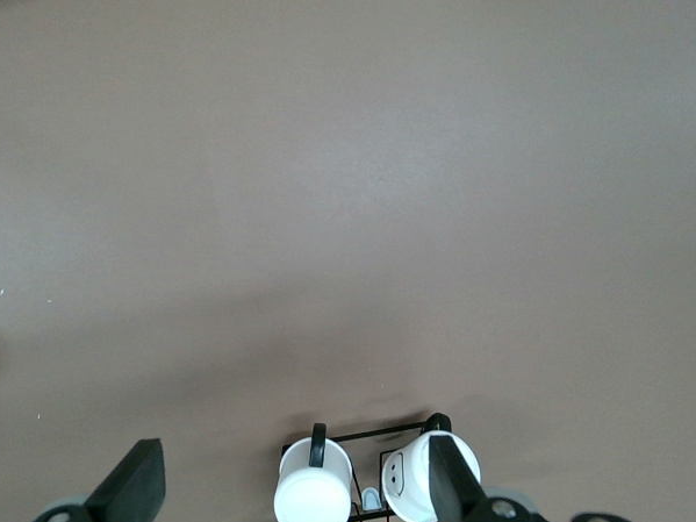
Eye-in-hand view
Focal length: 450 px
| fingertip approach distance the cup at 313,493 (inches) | 12 |
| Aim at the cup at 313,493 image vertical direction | down |
